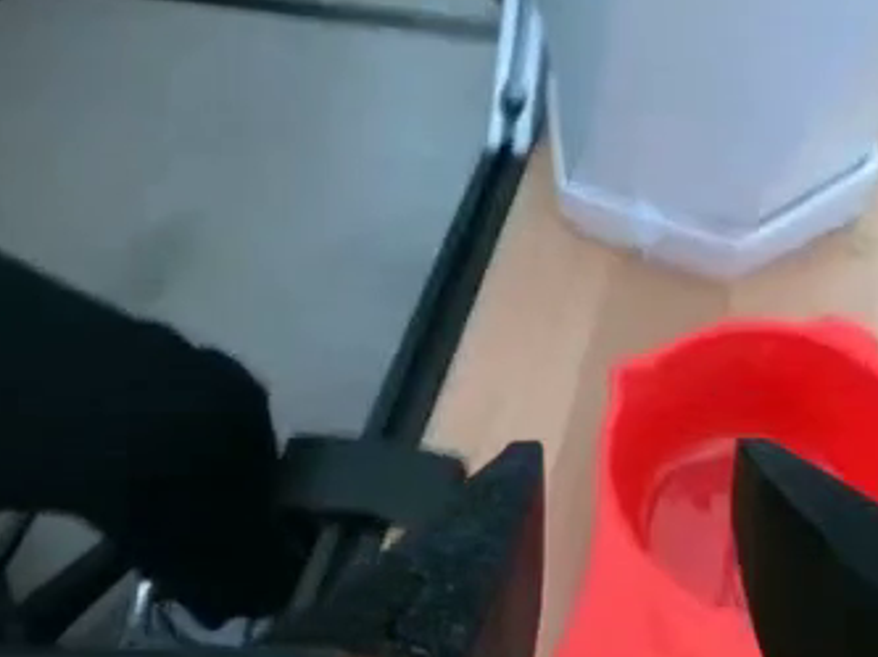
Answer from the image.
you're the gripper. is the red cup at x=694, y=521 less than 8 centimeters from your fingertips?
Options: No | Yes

No

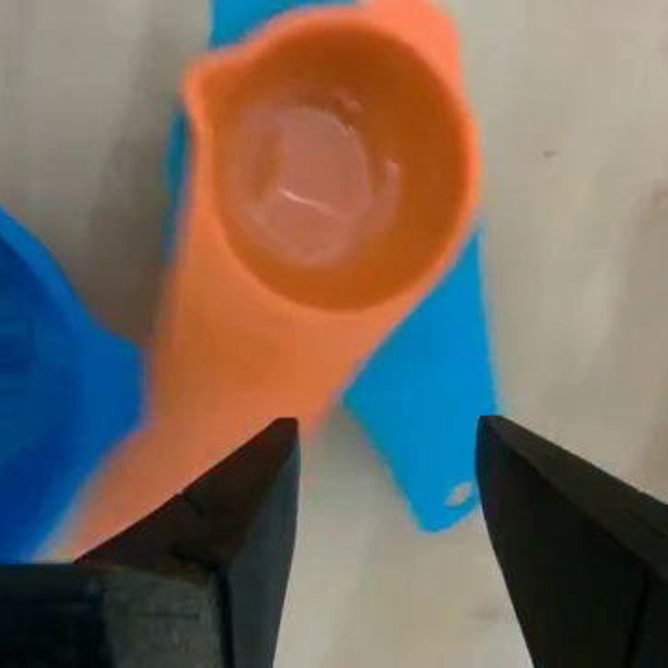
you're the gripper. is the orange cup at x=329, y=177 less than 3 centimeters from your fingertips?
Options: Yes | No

No

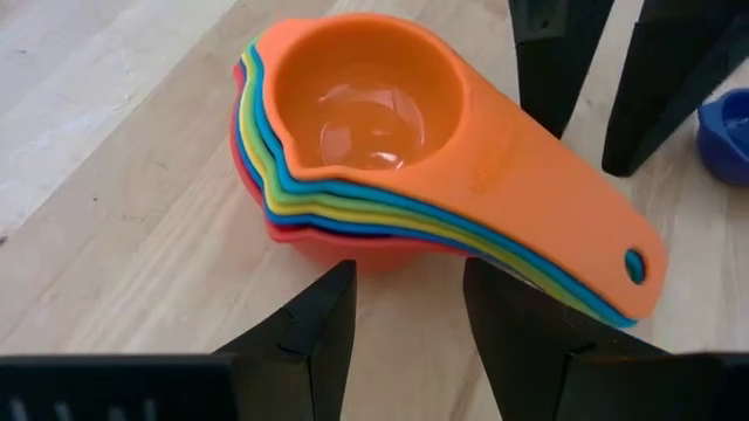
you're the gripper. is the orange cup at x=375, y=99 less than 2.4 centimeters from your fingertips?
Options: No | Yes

No

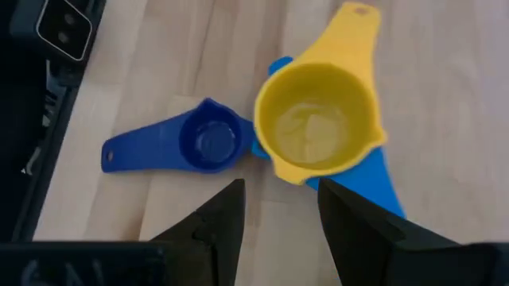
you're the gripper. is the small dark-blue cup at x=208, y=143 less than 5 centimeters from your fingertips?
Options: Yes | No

No

